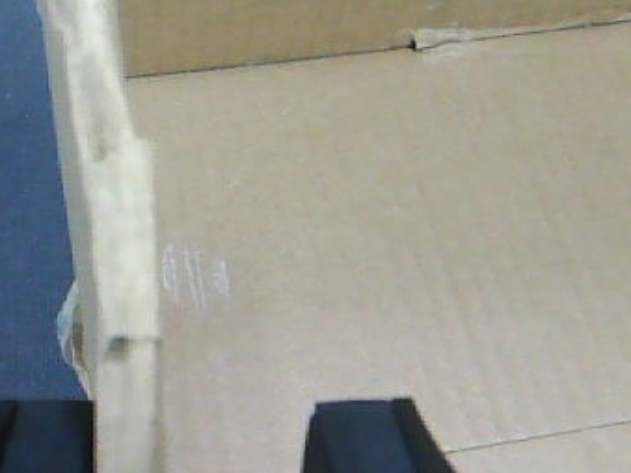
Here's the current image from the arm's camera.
Is the surface at x=404, y=71 more distant from the camera than 33 in?
Answer: No.
Is the surface at x=97, y=436 more distant from the camera than 2 in?
Answer: Yes.
Is the surface at x=522, y=356 more distant from the camera than 6 in?
Answer: Yes.
Is the surface at x=436, y=324 more distant from the camera than 9 in?
Answer: Yes.
Is the surface at x=131, y=233 more distant from the camera than 2 in?
Answer: Yes.
Is the surface at x=468, y=235 more distant from the camera than 20 in?
Answer: No.
how far is it the surface at x=468, y=235 to the surface at x=522, y=356
Answer: 1.7 in.
